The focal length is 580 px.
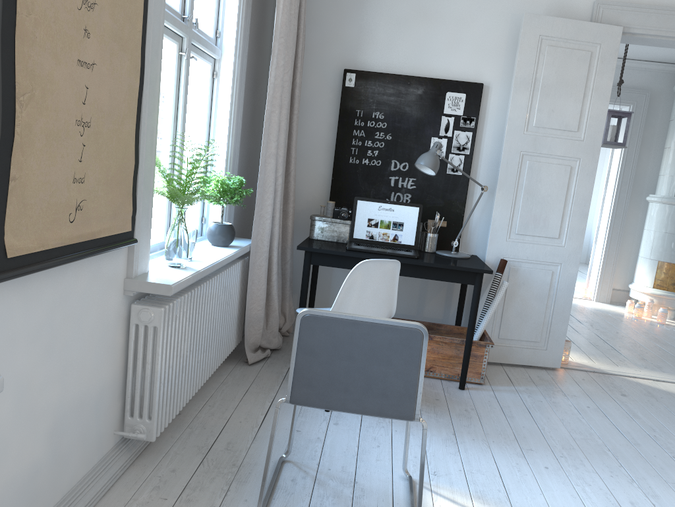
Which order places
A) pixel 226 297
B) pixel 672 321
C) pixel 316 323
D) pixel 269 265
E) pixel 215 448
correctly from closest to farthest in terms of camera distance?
1. pixel 316 323
2. pixel 215 448
3. pixel 226 297
4. pixel 269 265
5. pixel 672 321

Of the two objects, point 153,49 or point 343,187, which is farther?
point 343,187

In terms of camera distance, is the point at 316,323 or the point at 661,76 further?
the point at 661,76

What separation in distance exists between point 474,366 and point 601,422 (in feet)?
2.53

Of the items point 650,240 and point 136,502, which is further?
point 650,240

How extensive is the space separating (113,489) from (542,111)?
3.31 metres

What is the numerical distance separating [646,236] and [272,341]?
496 centimetres

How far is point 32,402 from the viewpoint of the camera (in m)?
1.66

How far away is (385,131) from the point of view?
4.03 m

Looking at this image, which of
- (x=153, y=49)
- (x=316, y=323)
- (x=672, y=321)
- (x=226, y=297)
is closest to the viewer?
(x=316, y=323)

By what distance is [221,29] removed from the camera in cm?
319

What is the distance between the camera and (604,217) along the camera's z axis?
710 cm

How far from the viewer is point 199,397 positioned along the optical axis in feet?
9.92

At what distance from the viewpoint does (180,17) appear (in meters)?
2.65

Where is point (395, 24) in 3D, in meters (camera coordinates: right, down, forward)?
(0.39, -1.63, 3.97)

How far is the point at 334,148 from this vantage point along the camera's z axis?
13.6 ft

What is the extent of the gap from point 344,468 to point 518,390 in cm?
164

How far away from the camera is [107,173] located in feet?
6.10

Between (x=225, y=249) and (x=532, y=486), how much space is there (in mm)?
1852

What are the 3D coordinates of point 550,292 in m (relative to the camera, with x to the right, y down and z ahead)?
(1.49, 0.20, 4.07)

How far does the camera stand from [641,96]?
669 cm

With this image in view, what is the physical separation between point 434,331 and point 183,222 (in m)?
2.09

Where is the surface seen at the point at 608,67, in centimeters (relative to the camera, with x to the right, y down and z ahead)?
(177, -129, 383)
